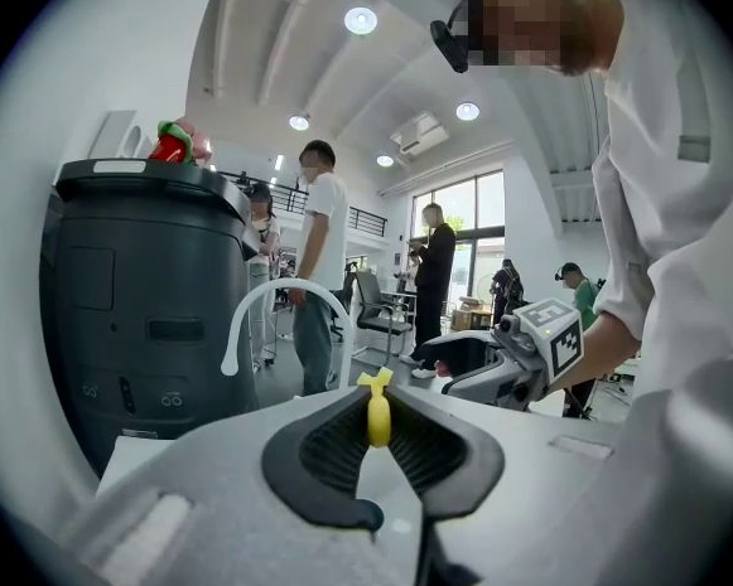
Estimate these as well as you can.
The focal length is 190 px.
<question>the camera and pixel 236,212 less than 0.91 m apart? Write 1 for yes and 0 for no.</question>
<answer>1</answer>
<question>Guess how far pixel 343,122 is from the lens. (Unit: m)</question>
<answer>about 4.27 m</answer>
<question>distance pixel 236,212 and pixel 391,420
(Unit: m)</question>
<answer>about 0.49 m</answer>
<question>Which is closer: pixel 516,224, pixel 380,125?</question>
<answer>pixel 516,224</answer>
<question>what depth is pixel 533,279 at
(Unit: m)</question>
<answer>about 3.10 m</answer>
